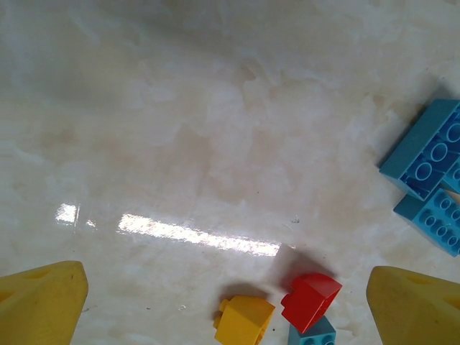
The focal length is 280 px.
gripper needs to line up with the orange brick at (244, 320). which way should it move sideways, left or right?
[a] right
[b] left
a
In the photo, does the small blue brick at (313, 334) sit to the right or to the left of the fingertips?
[a] left
[b] right
b
Does the small red brick at (309, 300) fall inside a 30 cm radius around the gripper's fingertips?
[a] Yes
[b] No
a
Should the gripper move down or up in the image to line up with the small blue brick at (313, 334)?
[a] up
[b] down
b
